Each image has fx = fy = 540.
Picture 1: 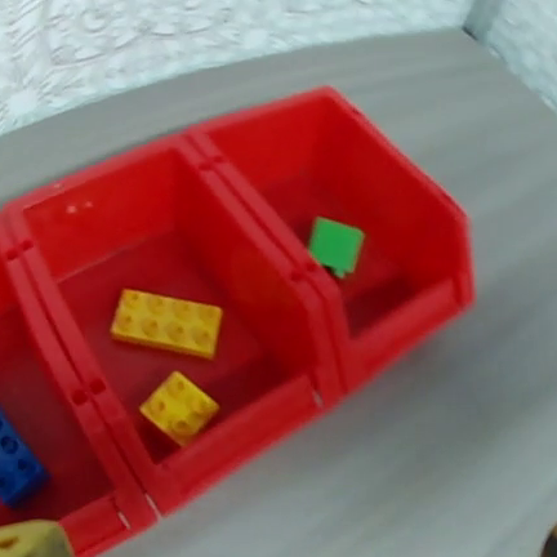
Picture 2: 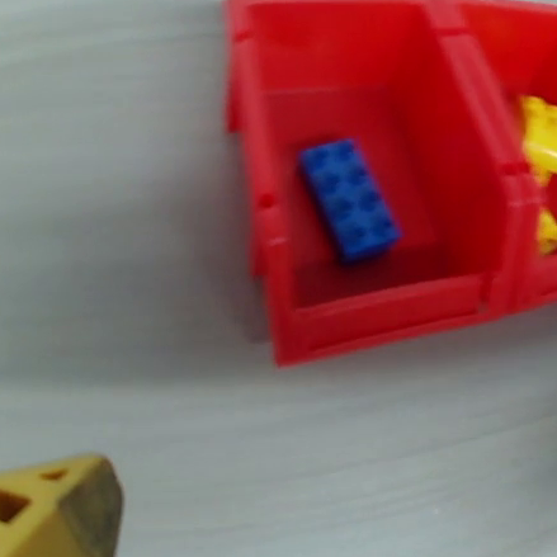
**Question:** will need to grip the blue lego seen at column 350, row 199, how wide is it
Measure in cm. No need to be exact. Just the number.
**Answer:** 3

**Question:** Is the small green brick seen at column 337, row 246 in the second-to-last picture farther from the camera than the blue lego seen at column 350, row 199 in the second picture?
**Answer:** yes

